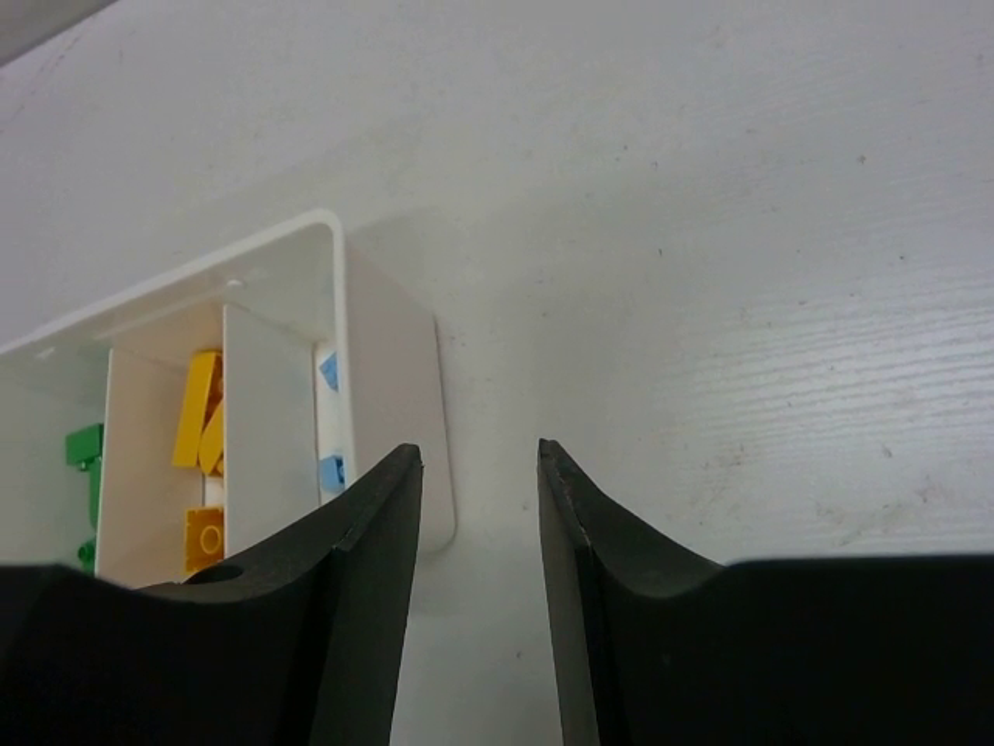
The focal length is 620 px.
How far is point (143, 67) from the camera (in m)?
0.500
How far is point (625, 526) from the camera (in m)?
0.092
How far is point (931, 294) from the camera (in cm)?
22.9
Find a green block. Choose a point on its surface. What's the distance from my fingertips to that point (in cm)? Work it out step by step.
Where the fingertips would meet: at (478, 456), depth ≈ 14.9 cm
Green block: at (84, 443), depth ≈ 37.1 cm
Ahead = object depth - fingertip depth = 37.1 - 14.9 = 22.2 cm
Right of the fingertips ≈ -24.8 cm
Down from the fingertips ≈ 2.1 cm
Straight-line distance = sqrt(ahead^2 + right^2 + down^2) = sqrt(22.2^2 + (-24.8)^2 + 2.1^2) = 33.4 cm
